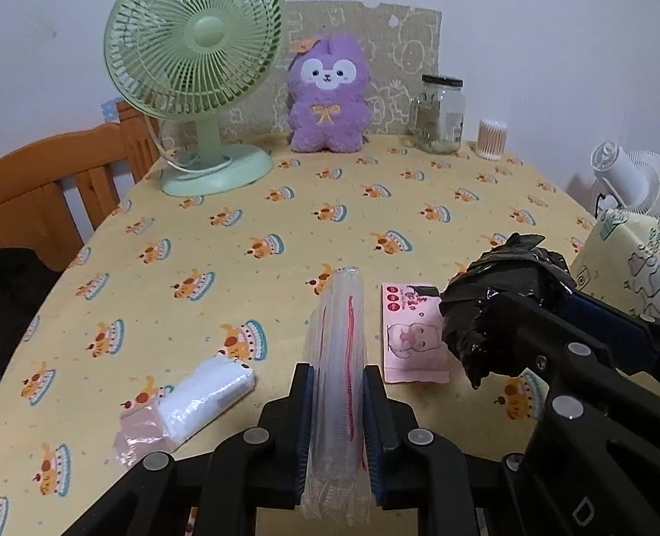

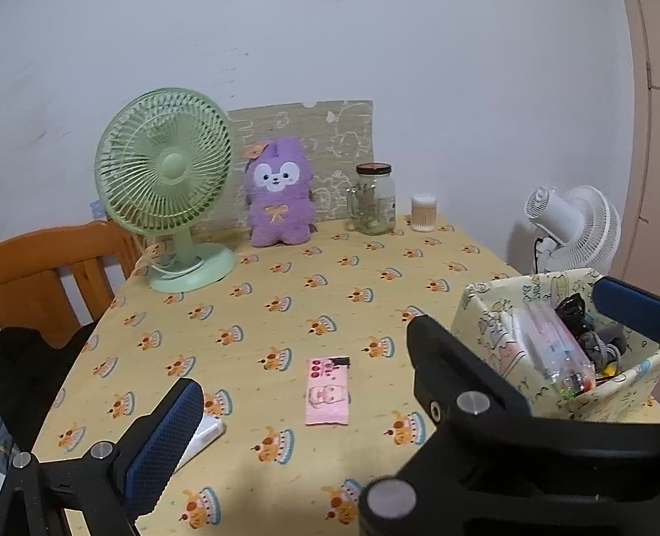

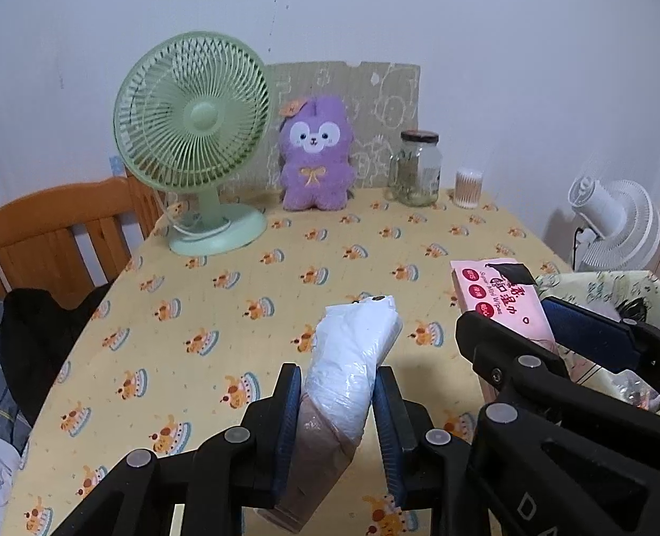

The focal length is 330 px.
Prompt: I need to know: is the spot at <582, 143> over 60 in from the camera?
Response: no

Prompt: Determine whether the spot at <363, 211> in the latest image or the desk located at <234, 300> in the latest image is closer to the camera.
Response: the desk located at <234, 300> in the latest image

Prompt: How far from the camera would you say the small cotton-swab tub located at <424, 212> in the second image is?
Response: 26 in

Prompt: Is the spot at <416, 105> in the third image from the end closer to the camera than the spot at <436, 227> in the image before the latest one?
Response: yes

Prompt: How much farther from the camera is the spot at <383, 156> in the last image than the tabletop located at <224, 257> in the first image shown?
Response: 15 in

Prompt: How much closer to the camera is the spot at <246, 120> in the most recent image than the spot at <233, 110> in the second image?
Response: 9 in

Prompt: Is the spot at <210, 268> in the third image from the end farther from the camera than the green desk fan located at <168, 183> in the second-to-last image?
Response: no

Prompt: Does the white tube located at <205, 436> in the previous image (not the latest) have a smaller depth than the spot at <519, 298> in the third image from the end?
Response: no

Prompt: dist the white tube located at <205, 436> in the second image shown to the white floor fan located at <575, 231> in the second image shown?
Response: 35 in

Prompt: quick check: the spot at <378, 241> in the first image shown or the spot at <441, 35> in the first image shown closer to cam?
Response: the spot at <378, 241> in the first image shown

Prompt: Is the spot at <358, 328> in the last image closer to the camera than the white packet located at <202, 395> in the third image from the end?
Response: yes

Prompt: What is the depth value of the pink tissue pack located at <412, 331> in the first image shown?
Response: 8 in

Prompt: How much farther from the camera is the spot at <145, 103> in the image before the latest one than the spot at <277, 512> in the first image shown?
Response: 9 in

